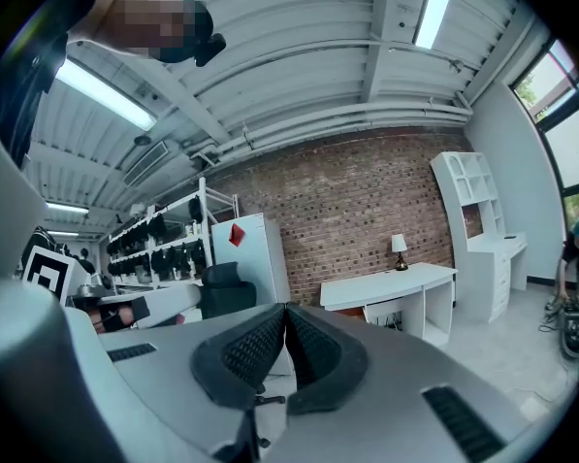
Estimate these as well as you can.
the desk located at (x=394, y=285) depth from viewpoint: 3 feet
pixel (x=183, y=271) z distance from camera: 4 feet
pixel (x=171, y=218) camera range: 5 feet
